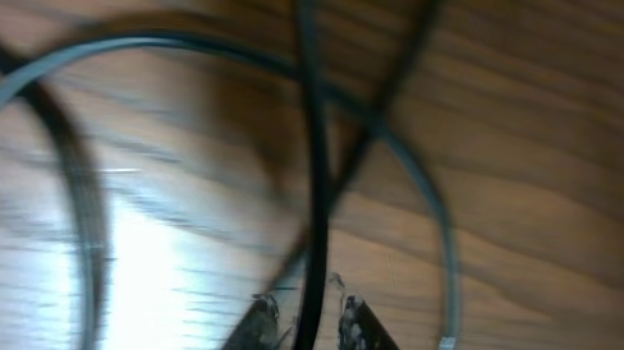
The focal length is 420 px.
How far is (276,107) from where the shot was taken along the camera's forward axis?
0.404ft

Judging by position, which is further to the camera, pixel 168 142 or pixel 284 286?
pixel 284 286

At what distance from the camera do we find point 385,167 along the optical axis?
0.442ft

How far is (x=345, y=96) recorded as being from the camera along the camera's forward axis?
0.413 feet

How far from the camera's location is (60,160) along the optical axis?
4.53 inches

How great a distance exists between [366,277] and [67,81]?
0.362ft

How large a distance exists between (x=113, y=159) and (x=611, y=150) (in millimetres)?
167

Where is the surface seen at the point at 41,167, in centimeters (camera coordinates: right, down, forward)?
(-7.6, -0.2, 11.5)

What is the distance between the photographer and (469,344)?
0.16m

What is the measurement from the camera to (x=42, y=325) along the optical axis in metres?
0.13

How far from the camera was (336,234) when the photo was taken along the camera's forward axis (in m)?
0.14

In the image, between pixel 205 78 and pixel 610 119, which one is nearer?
pixel 205 78

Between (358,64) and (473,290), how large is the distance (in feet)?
0.31

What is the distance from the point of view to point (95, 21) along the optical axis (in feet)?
0.35

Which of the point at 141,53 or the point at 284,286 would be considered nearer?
the point at 141,53

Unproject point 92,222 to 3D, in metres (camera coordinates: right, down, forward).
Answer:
(-0.066, 0.014, 0.121)

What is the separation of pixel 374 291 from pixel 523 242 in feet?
0.19

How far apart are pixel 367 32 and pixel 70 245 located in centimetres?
10.9

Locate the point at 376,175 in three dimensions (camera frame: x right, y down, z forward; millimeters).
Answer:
(21, 0, 135)

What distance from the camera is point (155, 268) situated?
5.08 inches

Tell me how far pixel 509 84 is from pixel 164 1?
0.11 meters
